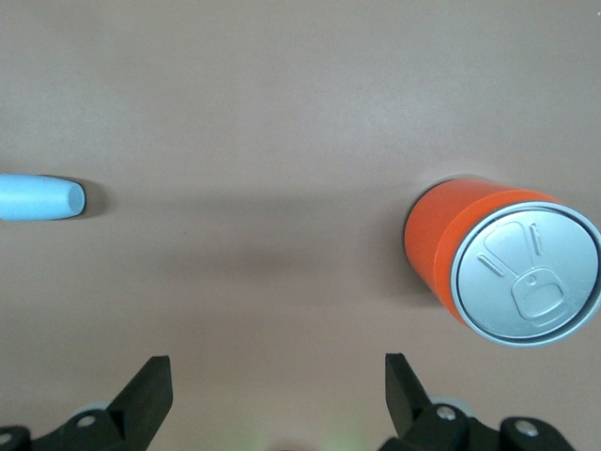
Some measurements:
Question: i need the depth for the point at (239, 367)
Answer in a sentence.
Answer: In this image, the depth of the point at (239, 367) is roughly 662 mm.

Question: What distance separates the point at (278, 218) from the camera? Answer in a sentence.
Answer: Seen from the camera, the point at (278, 218) lies at a depth of 600 mm.

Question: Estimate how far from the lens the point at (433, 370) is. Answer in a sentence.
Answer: The point at (433, 370) lies at roughly 639 mm from the camera.

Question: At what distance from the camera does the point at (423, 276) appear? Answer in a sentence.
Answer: Looking through the camera, the point at (423, 276) is about 513 mm away.

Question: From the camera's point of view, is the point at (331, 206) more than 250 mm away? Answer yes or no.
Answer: yes

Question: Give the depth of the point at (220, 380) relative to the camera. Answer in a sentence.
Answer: By my estimate, the point at (220, 380) is 670 mm from the camera.

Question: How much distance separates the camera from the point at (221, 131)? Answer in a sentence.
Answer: In camera coordinates, the point at (221, 131) has a depth of 575 mm.

